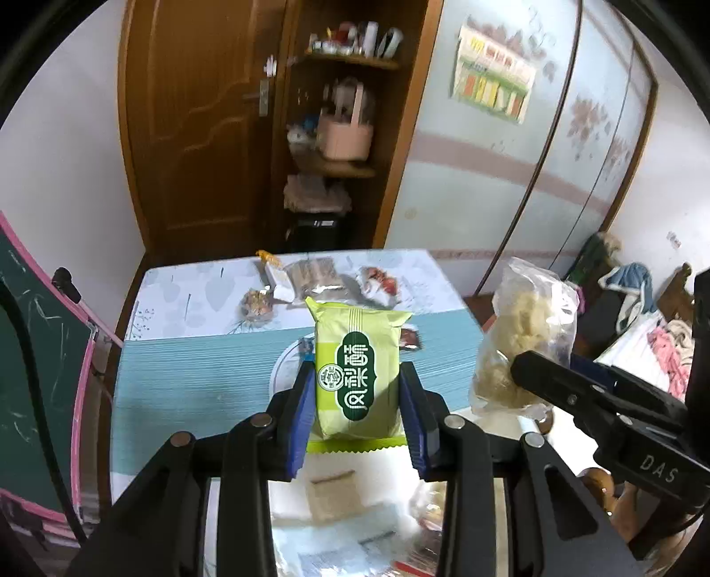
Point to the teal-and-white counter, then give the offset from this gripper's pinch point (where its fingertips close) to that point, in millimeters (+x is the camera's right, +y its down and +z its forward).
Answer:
(200, 382), offset (-218, 82, 203)

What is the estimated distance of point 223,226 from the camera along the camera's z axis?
1.441m

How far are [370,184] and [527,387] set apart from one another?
3.285ft

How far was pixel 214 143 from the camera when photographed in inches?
42.43

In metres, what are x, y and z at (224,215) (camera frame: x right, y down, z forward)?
(-0.740, -0.488, 1.397)

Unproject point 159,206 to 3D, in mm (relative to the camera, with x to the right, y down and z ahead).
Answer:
(-1098, -536, 1197)

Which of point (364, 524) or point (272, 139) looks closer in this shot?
point (364, 524)

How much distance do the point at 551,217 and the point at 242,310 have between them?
168.0cm

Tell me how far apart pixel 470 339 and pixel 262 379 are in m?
0.364

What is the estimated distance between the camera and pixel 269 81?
92.9cm

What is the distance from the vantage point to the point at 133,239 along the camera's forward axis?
1.154 metres

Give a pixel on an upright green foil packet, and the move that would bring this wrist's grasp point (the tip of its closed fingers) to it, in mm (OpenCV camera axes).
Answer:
[357,369], offset (2, -7, -23)

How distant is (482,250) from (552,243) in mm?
693

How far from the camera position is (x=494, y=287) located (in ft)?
5.228

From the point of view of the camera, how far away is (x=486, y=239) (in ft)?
4.081

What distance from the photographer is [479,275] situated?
1.447 metres

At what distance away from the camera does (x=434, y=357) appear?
43.1 centimetres

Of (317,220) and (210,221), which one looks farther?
(210,221)
